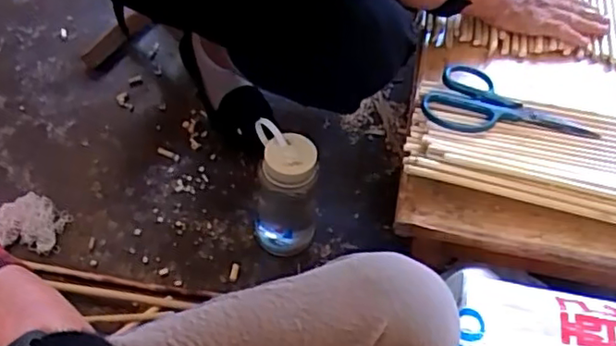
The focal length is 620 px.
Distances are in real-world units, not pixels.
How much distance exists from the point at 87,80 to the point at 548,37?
2.381 feet

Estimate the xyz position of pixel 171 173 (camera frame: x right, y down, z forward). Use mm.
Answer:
(-208, 1, 930)

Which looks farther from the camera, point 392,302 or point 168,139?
point 168,139

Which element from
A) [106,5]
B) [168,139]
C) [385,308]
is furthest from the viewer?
[106,5]

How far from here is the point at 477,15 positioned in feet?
2.458

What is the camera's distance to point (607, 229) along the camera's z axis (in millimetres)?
595

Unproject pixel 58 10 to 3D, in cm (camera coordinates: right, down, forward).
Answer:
(-46.8, -30.4, 114.6)

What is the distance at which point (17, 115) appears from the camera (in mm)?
989

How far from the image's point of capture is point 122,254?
0.846 m

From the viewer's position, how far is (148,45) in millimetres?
1129

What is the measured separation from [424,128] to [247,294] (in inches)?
13.49

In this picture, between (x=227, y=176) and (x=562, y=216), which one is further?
(x=227, y=176)

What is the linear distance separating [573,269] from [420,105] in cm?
23.0

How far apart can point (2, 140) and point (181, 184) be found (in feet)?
0.992

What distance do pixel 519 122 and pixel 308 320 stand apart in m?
0.394

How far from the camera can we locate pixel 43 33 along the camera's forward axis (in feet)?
3.647

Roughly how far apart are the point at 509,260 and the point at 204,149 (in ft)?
1.682

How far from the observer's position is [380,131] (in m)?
1.001

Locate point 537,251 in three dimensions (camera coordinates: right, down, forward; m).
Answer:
(0.223, 0.076, 0.605)

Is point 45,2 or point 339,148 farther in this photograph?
point 45,2

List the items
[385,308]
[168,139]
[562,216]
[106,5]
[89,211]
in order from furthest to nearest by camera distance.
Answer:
[106,5] → [168,139] → [89,211] → [562,216] → [385,308]

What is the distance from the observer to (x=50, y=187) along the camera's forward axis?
2.946ft

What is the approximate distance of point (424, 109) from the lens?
676 millimetres
